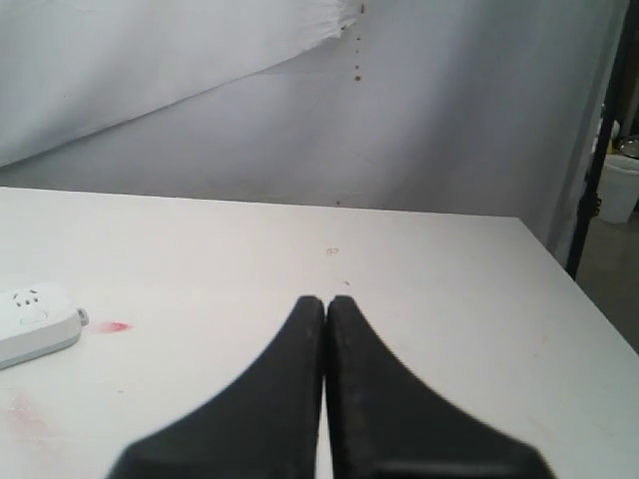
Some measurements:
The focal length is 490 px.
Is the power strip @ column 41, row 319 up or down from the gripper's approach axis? Down
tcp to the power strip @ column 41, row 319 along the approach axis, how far 24.7 cm
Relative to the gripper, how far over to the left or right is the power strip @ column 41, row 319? Left 22.2 cm
